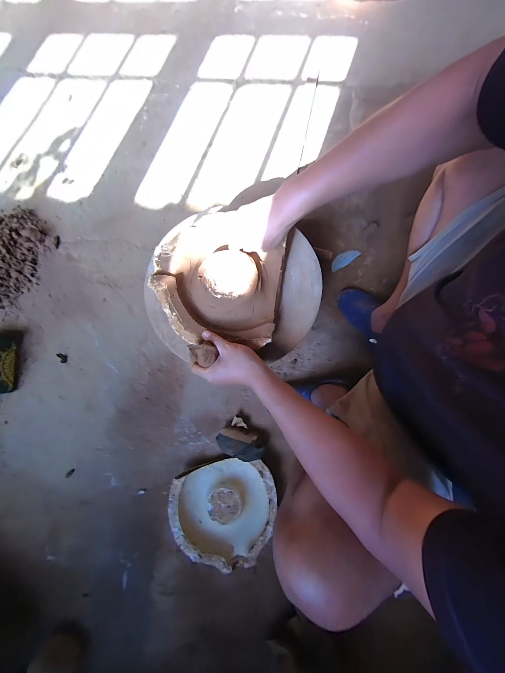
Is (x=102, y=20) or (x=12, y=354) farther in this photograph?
(x=102, y=20)

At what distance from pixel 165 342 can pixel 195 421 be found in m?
0.350

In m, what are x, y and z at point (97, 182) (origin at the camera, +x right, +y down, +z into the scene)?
(-0.645, -0.640, 0.934)

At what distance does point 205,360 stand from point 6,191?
1.235 m

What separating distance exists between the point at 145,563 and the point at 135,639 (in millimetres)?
152

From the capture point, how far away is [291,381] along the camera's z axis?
744 millimetres

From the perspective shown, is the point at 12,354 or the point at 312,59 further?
the point at 312,59

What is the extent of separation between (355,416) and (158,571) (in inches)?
28.39

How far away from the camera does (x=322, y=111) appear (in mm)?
1008

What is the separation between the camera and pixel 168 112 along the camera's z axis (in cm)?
99.2

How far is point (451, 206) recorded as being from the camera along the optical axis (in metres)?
0.422

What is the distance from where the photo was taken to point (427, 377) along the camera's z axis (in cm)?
25.3

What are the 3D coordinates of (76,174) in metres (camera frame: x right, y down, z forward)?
(-0.736, -0.678, 0.939)

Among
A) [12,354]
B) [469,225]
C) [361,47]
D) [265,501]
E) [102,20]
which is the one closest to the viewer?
[469,225]

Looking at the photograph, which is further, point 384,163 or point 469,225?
point 469,225

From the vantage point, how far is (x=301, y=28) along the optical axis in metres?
1.076

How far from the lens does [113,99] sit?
3.328ft

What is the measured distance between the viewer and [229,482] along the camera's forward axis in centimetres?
64.8

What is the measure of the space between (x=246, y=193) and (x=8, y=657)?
60.47 inches

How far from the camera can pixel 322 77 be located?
1.002 meters

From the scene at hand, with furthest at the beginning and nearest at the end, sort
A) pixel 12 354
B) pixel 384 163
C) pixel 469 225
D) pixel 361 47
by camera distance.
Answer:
pixel 361 47 → pixel 12 354 → pixel 469 225 → pixel 384 163

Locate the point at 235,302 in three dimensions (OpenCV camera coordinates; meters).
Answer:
(-0.033, -0.067, 0.437)

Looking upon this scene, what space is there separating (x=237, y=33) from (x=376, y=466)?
180.4cm
